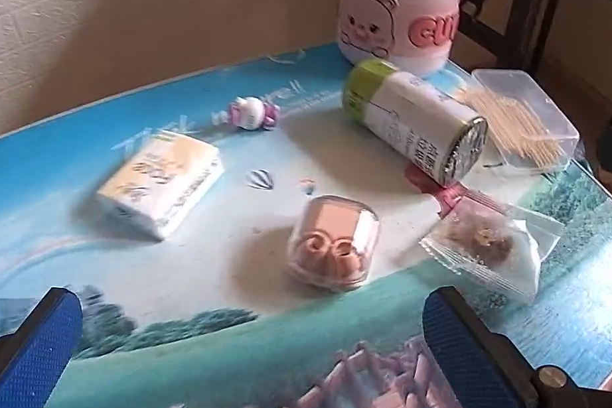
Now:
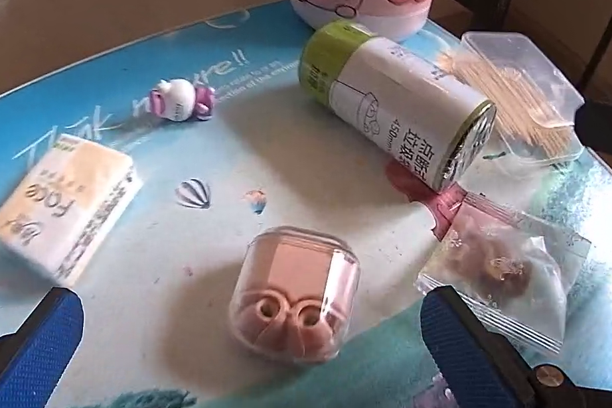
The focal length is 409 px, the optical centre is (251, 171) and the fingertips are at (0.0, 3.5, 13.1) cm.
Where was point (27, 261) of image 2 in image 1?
[134, 215]
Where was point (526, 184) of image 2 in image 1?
[518, 186]
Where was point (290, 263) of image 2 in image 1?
[332, 215]
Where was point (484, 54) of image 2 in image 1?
[488, 87]
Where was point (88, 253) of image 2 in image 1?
[182, 213]
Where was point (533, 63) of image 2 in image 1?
[530, 94]
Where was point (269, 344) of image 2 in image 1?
[315, 269]
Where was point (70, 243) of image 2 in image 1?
[169, 203]
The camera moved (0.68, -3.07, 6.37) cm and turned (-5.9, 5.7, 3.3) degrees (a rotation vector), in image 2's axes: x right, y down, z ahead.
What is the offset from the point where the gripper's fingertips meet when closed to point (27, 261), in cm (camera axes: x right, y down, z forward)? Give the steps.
Same point in image 1: (134, 215)
Lens distortion: too large to triangulate
Depth by eye ≈ 14.2 cm
Right of the camera ≈ -8.9 cm
Down from the camera ≈ 3.5 cm
From the fingertips = (right, down, depth) − fingertips = (-8.9, 3.5, 14.2) − (0.0, 3.5, 13.1) = (-8.9, 0.0, 1.1) cm
Would the fingertips close on that exact spot? no
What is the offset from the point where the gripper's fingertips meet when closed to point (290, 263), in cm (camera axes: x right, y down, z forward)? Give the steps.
Same point in image 1: (332, 215)
Lens distortion: small
With the camera's turn undone = (332, 215) rotated by (5.9, -5.7, -3.3) degrees = (291, 169)
Disparity in y = 169 − 263 = -94 px
Pixels from centre = 169 − 171 = -2 px
Depth = (focal length × move down − pixels from centre × move ahead) / disparity = (409 × (-3.07) − (-2) × 6.37) / (-94) = (-1255.63 − (-12.74)) / (-94) = -1242.89 / (-94) = 13.2 cm
Right of the camera = (x − centre x) × depth / focal length = (290 − 251) × 13.2 / 409 = 1.3 cm
Down from the camera = (y − centre y) × depth / focal length = (263 − 171) × 13.2 / 409 = 3.0 cm
From the fingertips = (right, down, depth) − fingertips = (1.3, 3.0, 13.2) − (0.0, 3.5, 13.1) = (1.3, -0.5, 0.1) cm
Would the fingertips close on that exact spot? yes
